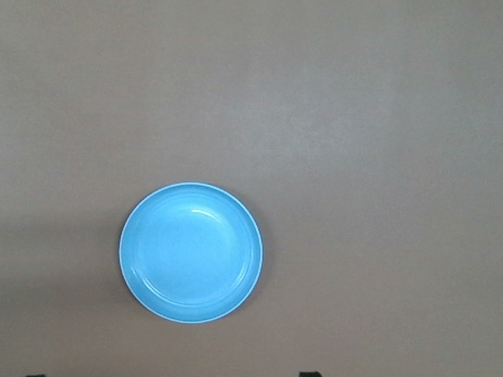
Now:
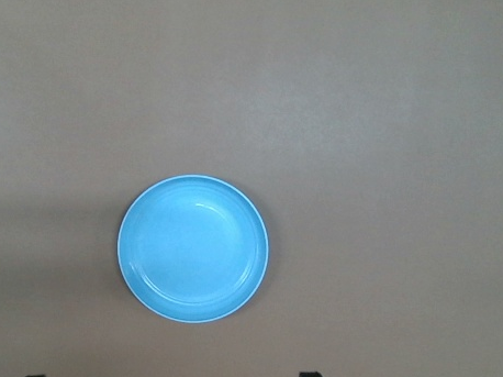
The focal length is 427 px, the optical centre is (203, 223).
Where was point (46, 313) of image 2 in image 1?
[53, 320]
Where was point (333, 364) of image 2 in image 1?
[331, 362]
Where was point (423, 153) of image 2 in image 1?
[404, 154]
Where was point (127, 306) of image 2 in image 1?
[130, 310]
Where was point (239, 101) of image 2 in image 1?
[229, 112]
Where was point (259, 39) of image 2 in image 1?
[245, 53]
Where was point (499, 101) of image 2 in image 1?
[472, 103]
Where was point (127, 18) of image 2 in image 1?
[121, 38]
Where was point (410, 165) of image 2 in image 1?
[392, 165]
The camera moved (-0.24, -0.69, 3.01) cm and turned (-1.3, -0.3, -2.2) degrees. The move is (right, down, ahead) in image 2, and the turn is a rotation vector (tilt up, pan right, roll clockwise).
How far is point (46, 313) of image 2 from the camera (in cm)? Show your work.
In image 1: (53, 320)
Lens distortion: small
Corrected for the turn = (53, 320) rotated by (1.3, 0.3, 2.2) degrees = (53, 304)
Shift in y = 304 - 313 = -9 px, too small to triangulate
Depth ≈ 60.2 cm
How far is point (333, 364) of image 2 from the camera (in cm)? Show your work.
In image 1: (331, 362)
Lens distortion: small
Corrected for the turn = (331, 362) rotated by (1.3, 0.3, 2.2) degrees = (327, 356)
Shift in y = 356 - 364 = -8 px, too small to triangulate
Depth ≈ 59.8 cm
